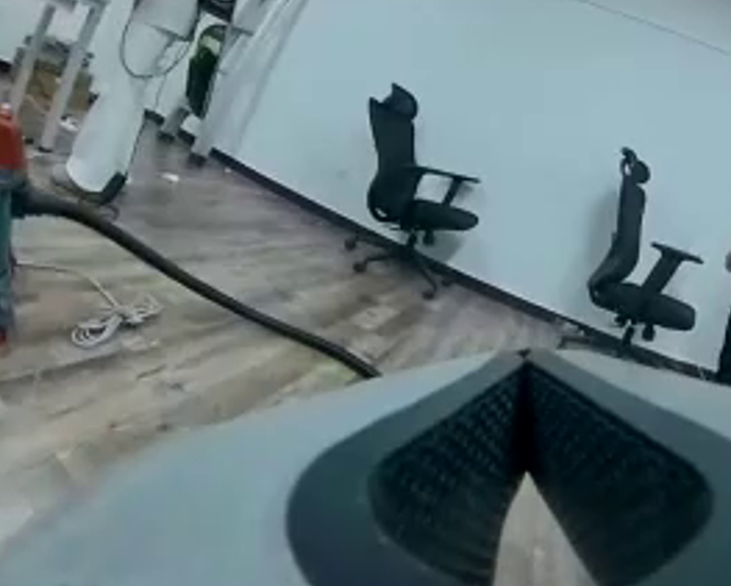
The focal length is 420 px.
The point at <407, 26> — depth, in feet? Digits only.
8.5
How far does the point at <679, 218> lie from the point of view of this shot, in feet? Digits only.
6.8
How much extra depth does the point at <265, 59> have over the point at <679, 1>, in feet? Digits only.
4.5
So how far away from us is the point at <512, 190> in this picture, in feet? Digits only.
8.1
What distance is the point at <343, 95> from the camera at, in feet? Digits only.
9.4
Tell me the distance between the camera and the point at <165, 320>. (Unit: feet) Digits only.
4.0
